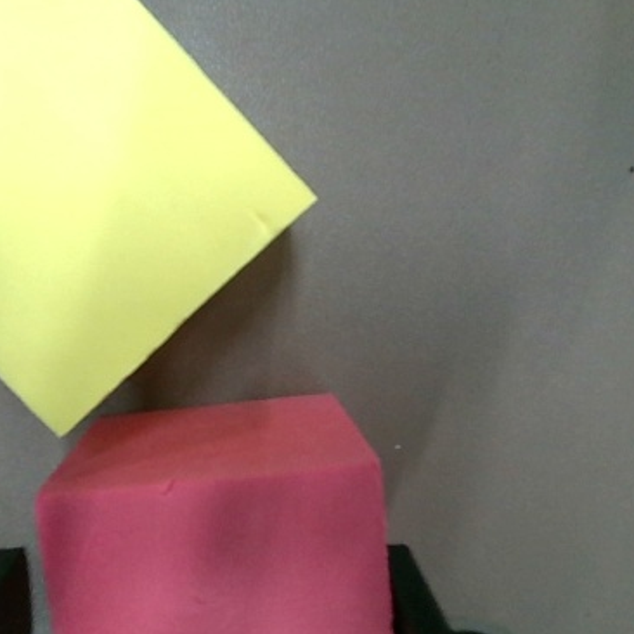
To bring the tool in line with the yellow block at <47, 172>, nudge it left.
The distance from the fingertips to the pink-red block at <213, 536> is 5 centimetres.
